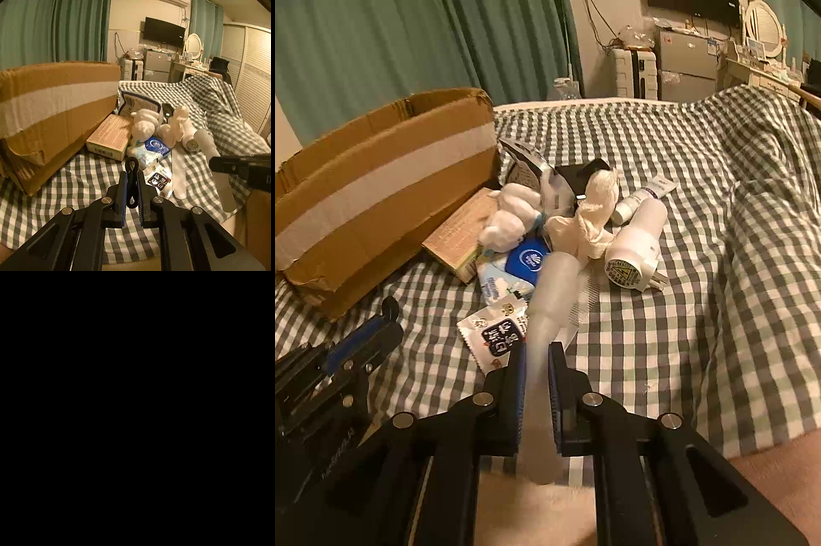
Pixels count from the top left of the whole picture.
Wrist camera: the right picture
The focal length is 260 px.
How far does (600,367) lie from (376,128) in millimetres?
456

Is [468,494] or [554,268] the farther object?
[554,268]

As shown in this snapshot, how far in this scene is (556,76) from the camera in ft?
5.302

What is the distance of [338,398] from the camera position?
0.282 feet

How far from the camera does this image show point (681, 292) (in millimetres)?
200

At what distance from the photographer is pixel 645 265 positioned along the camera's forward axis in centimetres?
19.3

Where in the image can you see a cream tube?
[646,195]

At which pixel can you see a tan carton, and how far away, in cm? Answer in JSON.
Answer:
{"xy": [460, 231], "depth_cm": 25.8}

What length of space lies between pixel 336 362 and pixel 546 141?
0.400m

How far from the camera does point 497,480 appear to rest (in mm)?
140

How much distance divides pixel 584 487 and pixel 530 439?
0.249 ft

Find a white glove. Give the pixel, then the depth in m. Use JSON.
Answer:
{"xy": [591, 219], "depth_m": 0.198}

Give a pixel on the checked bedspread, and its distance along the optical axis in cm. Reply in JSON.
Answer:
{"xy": [725, 252], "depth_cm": 21.5}

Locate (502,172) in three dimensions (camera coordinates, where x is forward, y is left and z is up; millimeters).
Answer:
(337, 62, 139)

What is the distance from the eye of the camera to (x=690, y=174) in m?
0.294

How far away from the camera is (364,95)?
2.537 ft

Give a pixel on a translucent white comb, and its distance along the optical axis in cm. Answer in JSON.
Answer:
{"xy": [583, 302], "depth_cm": 22.1}

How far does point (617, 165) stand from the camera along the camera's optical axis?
1.059 feet

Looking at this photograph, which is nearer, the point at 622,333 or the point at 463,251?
the point at 622,333

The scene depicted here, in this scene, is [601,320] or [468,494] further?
[601,320]

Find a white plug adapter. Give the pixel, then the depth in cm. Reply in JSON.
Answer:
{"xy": [637, 248], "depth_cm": 19.7}

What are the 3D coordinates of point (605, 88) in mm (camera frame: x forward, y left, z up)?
(1607, -458, 1432)

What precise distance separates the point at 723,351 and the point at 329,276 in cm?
32.0
